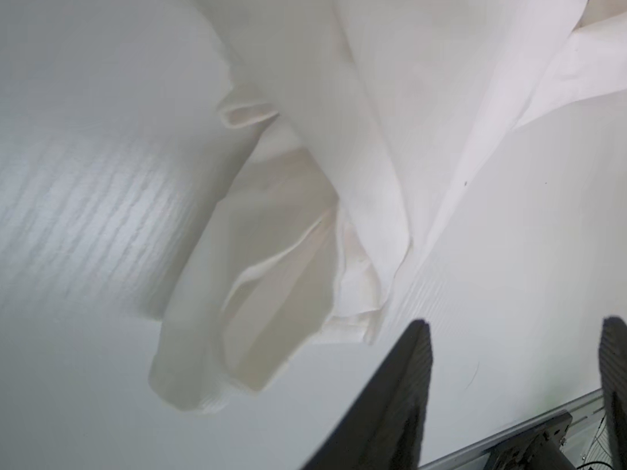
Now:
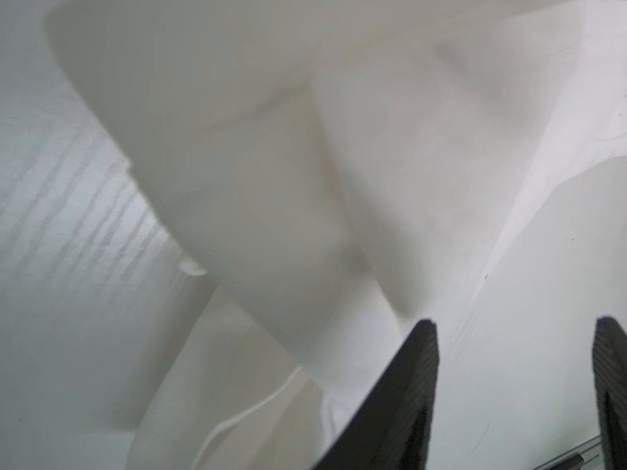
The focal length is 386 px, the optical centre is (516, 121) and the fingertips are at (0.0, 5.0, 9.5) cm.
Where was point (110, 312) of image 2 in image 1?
[136, 213]
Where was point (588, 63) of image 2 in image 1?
out of view
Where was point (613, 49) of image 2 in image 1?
out of view
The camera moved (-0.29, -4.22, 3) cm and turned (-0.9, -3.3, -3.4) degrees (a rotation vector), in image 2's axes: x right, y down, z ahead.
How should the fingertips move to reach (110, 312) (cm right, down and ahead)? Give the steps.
Match in image 1: (136, 213)
Lens distortion: small
Corrected for the turn = (136, 213) rotated by (0.9, 3.3, 3.4) degrees = (174, 181)
Parallax in y = 181 − 312 = -131 px
Pixels from centre = 181 − 121 = 60 px
Depth = (focal length × move down − pixels from centre × move ahead) ÷ parallax = (386 × (-4.22) − 60 × 3) ÷ (-131) = (-1628.92 − 180) ÷ (-131) = -1808.92 ÷ (-131) = 13.8 cm
Right of the camera ≈ -14.6 cm
Down from the camera ≈ 6.4 cm
From the fingertips = (right, down, depth) − fingertips = (-14.6, 6.4, 13.8) − (0.0, 5.0, 9.5) = (-14.6, 1.4, 4.3) cm
If I closed now, would that point be between the fingertips? no
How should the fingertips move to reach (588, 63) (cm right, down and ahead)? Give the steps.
Match in image 1: out of view, so can't triangulate
Estimated depth ≈ 15.0 cm
Right of the camera ≈ 2.8 cm
Down from the camera ≈ -2.1 cm
From the fingertips = (right, down, depth) − fingertips = (2.8, -2.1, 15.0) − (0.0, 5.0, 9.5) = (2.8, -7.1, 5.5) cm
If I closed now, would that point be between the fingertips? no
